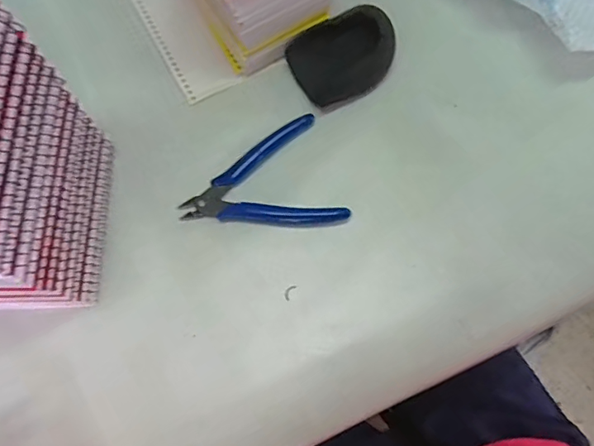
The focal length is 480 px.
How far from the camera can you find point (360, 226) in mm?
362

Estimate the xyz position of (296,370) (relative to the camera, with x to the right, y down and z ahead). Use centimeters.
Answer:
(-0.1, 10.1, 33.5)

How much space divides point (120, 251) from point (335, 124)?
0.193 meters

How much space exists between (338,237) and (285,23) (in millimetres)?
168

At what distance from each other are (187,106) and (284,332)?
19.6 cm

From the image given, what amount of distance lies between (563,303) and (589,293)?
0.068 ft

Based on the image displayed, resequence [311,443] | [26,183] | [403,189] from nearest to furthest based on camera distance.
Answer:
[26,183]
[311,443]
[403,189]

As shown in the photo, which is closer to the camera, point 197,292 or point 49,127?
point 49,127

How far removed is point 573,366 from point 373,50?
992mm

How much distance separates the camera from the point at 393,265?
354 millimetres

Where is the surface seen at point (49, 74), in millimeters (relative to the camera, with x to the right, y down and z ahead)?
(-148, -89, 285)

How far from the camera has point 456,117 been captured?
386mm

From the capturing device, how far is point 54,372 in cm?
33.7

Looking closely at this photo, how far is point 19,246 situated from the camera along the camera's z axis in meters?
0.260

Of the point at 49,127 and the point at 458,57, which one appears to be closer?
the point at 49,127

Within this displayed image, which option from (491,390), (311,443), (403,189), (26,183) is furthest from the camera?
(491,390)

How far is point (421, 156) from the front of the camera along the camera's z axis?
37.8 centimetres

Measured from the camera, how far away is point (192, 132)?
14.97 inches

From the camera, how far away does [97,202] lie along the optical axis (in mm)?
356

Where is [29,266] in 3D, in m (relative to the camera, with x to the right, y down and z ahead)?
(-0.151, 0.024, 0.270)

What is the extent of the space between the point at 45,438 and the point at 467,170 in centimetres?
35.7

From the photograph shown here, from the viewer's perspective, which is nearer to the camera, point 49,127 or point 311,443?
point 49,127

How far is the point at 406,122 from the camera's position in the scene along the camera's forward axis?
15.13 inches
